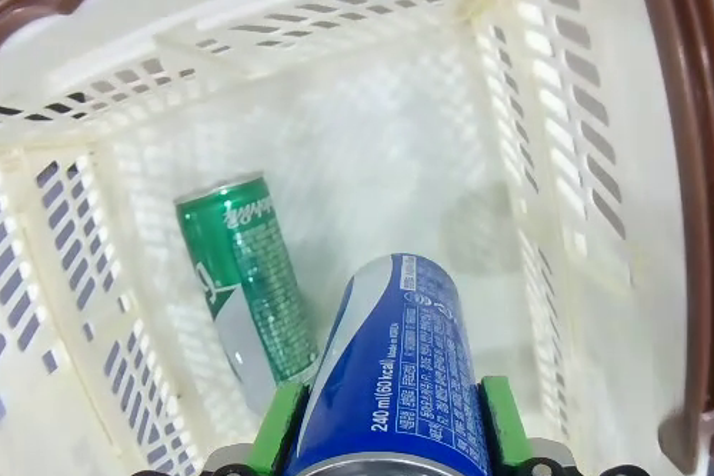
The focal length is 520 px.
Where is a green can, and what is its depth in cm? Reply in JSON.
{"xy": [230, 226], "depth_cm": 24.9}
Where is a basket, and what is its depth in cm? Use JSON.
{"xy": [484, 90], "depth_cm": 27.0}
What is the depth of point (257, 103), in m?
0.278
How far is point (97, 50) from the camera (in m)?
0.131
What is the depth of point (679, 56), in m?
0.078
